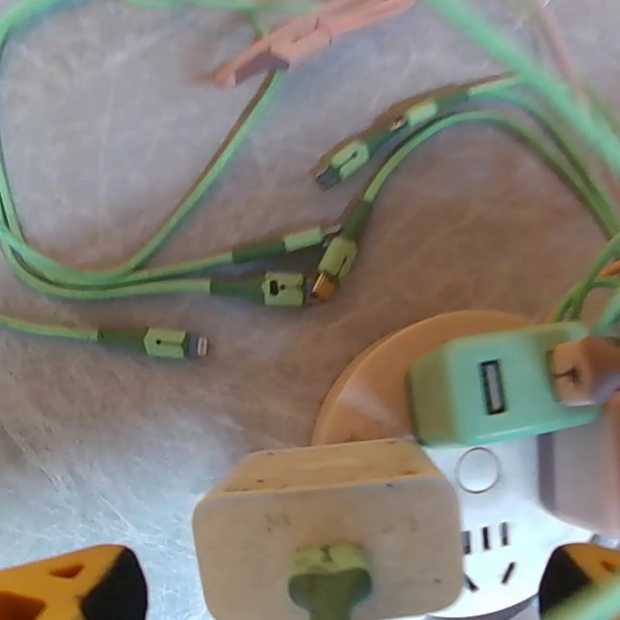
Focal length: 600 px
Operator: To nest the cream plug at (332, 535) onto the green plug at (497, 385), which horizontal direction must the cream plug at (332, 535) move as the camera sees it: left or right?
Robot: Right.
Operator: To guide a person at the camera from the round beige-and-white socket at (374, 370) to the green plug at (497, 385), do I say go left or right?
Robot: Right.
